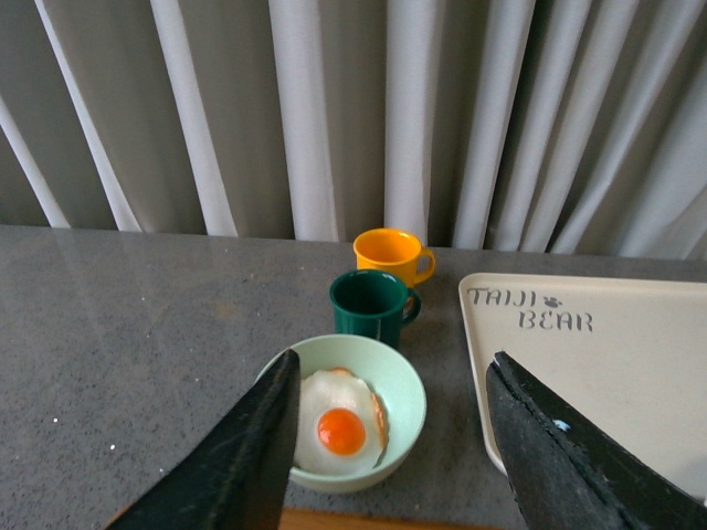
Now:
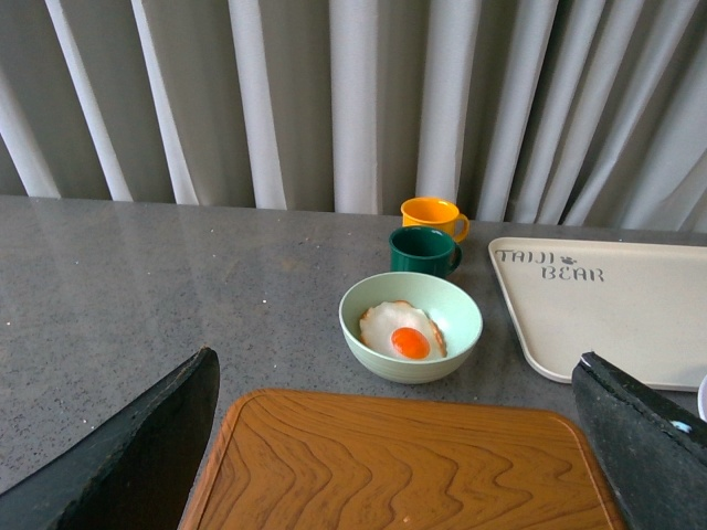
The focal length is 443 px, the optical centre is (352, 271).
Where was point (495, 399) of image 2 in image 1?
[442, 508]
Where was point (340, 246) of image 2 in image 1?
[289, 285]
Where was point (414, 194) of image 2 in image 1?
[382, 220]
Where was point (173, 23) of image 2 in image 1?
[87, 30]
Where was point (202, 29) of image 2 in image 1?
[125, 36]
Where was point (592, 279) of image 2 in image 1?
[579, 329]
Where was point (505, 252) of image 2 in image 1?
[479, 291]
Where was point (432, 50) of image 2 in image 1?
[389, 56]
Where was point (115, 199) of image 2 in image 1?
[52, 225]
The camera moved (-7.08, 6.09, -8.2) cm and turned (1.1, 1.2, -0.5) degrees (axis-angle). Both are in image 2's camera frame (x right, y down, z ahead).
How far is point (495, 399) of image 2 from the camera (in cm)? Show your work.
Same point in image 1: (442, 508)
Lens distortion: small
Without the rotation = (442, 508) rotated by (-1.1, -1.2, 0.5) degrees = (431, 519)
Shift in y = 519 − 399 = 120 px
Pixels from centre = 519 − 271 = 248 px
Depth = (focal length × move down − pixels from centre × move ahead) ÷ shift = (443 × 6.09 − 248 × (-8.2)) ÷ 120 = (2697.87 − (-2033.6)) ÷ 120 = 4731.47 ÷ 120 = 39.4 cm
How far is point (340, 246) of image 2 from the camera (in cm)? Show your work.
Same point in image 1: (289, 285)
Lens distortion: small
Without the rotation = (289, 285) rotated by (-1.1, -1.2, 0.5) degrees = (279, 293)
Shift in x = 279 − 340 = -61 px
Pixels from centre = 279 − 352 = -73 px
Depth = (focal length × move right − pixels from centre × move ahead) ÷ shift = (443 × (-7.08) − (-73) × (-8.2)) ÷ (-61) = (-3136.44 − 598.6) ÷ (-61) = -3735.04 ÷ (-61) = 61.2 cm
